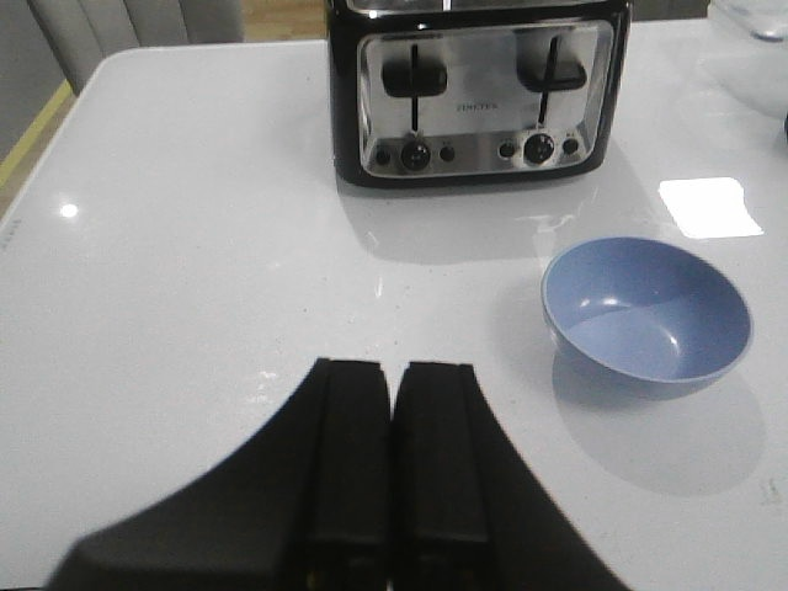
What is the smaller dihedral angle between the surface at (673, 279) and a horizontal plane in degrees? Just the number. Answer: 66
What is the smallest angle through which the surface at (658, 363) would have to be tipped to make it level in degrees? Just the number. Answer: 3
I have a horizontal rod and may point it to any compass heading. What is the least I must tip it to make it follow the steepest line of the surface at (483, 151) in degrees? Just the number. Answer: 68
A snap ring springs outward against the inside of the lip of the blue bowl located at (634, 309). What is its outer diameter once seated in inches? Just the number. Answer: 5.1
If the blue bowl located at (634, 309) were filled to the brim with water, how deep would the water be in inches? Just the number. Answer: 2.1
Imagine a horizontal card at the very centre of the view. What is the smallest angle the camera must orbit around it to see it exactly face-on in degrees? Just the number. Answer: 43
